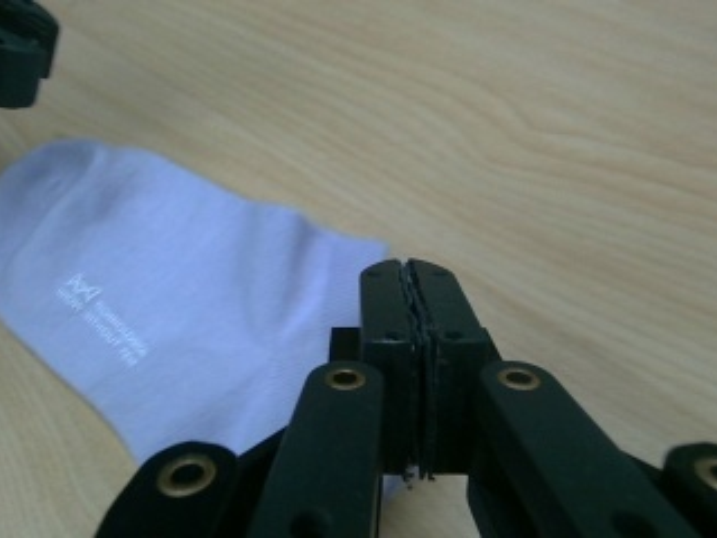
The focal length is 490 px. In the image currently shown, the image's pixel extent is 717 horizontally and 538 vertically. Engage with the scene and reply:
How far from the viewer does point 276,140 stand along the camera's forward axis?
20.6 cm

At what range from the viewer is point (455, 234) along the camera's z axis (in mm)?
167

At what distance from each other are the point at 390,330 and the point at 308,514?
36 mm

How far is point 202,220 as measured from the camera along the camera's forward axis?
0.182m

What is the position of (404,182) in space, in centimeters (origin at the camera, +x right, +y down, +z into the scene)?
(1.7, -3.2, 18.3)

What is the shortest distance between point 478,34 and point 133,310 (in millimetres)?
196

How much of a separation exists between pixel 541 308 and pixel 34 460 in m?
0.154

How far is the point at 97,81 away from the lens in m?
0.249

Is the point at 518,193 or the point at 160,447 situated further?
the point at 518,193

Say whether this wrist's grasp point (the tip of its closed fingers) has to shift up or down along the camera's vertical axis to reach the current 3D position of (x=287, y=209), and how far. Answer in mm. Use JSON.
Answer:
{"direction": "up", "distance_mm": 28}

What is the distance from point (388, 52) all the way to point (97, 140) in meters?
0.139

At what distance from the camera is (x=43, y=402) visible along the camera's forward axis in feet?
0.488

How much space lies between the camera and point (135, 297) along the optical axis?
6.52 inches

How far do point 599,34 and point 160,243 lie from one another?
21.2 cm

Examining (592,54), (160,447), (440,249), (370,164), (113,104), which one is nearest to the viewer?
(160,447)

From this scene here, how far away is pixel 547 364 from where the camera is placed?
0.448ft

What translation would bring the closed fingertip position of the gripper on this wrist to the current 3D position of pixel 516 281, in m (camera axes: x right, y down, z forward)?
(0.040, -0.003, 0.041)

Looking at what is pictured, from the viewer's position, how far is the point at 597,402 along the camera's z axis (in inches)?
5.09

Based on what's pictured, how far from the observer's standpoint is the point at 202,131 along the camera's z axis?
0.215m

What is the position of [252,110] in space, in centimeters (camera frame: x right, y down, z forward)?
(-4.8, -7.1, 21.9)

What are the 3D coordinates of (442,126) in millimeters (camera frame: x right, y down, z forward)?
(34, -58, 198)

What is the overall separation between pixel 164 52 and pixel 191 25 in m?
0.026

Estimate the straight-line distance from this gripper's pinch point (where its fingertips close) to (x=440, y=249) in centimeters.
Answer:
5.5

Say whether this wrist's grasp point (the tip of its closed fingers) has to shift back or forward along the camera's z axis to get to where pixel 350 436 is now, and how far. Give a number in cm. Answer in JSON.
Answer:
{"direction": "back", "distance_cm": 5.4}

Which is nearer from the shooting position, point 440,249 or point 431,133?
point 440,249

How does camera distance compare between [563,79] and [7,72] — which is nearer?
[7,72]

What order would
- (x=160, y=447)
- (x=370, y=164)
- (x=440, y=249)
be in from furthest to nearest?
1. (x=370, y=164)
2. (x=440, y=249)
3. (x=160, y=447)
